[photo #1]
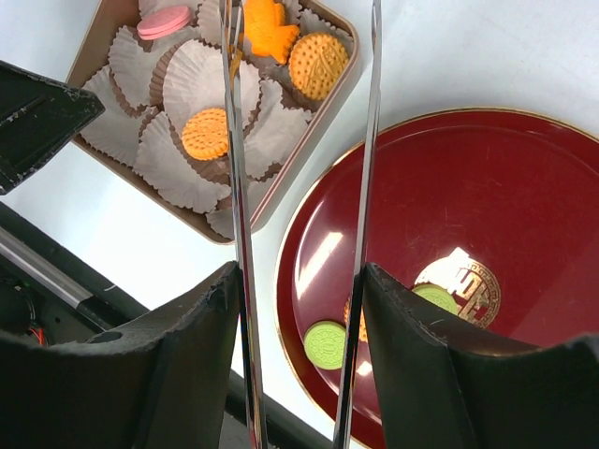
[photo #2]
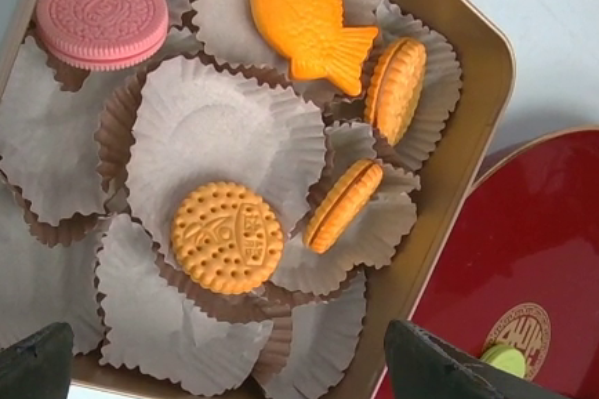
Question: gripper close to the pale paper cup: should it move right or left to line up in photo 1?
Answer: left

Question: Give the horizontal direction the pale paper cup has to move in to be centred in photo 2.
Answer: right

